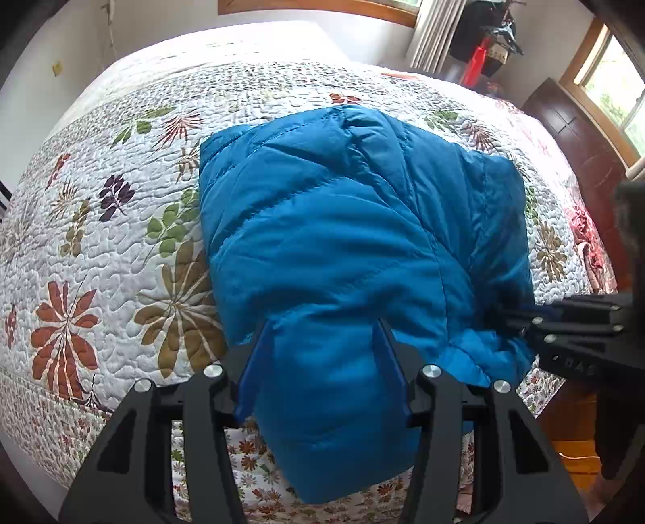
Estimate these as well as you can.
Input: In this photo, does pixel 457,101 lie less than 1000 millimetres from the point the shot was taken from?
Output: yes
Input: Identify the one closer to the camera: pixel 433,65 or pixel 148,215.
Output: pixel 148,215
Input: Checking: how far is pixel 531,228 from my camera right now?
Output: 323 millimetres
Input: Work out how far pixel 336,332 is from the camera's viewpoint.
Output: 122 millimetres
